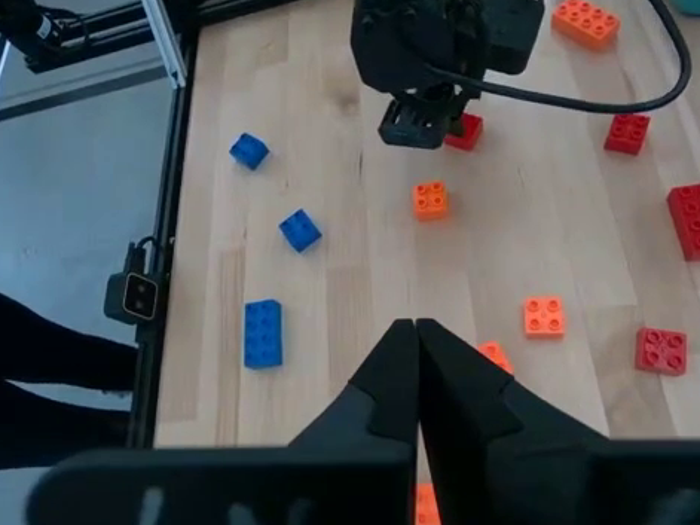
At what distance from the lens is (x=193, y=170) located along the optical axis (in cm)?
61.8

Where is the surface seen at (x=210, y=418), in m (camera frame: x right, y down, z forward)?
(-0.139, 0.156, 0.486)

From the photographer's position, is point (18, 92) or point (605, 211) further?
point (18, 92)

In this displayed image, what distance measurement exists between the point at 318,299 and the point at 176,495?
0.46m

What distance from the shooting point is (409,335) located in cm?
9.3

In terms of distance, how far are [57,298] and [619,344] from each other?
183.4cm

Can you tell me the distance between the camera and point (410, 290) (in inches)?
18.56

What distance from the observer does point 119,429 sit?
116.6cm

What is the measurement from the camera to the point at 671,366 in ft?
1.19

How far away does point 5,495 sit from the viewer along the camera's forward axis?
151.8cm

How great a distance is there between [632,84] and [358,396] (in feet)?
1.78

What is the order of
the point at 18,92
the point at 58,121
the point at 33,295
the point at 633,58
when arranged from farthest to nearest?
the point at 18,92
the point at 58,121
the point at 33,295
the point at 633,58

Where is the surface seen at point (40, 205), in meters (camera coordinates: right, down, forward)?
(-1.227, -0.225, 1.948)

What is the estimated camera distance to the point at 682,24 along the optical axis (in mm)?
487

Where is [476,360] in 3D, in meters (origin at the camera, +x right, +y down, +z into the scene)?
(0.021, 0.017, 0.080)

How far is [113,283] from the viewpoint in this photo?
0.51m

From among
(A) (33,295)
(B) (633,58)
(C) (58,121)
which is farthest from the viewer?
(C) (58,121)

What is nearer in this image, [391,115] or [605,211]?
[391,115]

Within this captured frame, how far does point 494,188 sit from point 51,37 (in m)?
0.73

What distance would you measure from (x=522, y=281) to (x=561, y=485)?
424mm

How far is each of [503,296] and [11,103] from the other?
2.65m

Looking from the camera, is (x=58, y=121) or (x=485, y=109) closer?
(x=485, y=109)

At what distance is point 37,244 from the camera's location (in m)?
1.87
